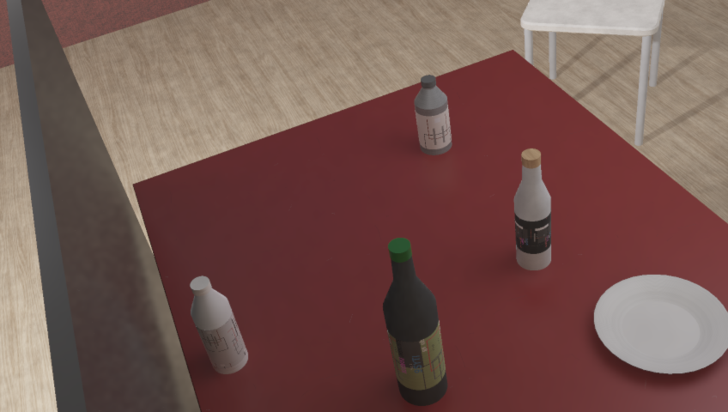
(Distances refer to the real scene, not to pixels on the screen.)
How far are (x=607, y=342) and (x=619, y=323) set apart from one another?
0.194ft

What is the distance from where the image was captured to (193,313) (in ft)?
4.18

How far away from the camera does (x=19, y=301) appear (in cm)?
273.4

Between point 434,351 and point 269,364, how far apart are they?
31.5 cm

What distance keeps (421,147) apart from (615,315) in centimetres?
58.7

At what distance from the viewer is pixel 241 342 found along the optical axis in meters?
1.34

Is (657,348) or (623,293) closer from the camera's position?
(657,348)

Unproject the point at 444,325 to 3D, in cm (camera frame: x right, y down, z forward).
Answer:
(13.3, 19.9, 135.7)

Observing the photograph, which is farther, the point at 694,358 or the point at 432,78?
the point at 432,78

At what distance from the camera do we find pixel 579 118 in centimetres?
173.4

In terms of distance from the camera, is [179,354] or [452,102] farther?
[452,102]

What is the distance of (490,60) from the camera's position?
6.450ft

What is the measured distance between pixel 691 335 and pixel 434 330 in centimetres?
41.9

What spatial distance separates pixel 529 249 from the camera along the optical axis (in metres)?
1.39

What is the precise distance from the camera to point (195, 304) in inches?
49.85

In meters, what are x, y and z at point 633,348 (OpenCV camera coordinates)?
(0.415, 0.220, 1.256)

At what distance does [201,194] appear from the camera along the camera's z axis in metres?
1.74

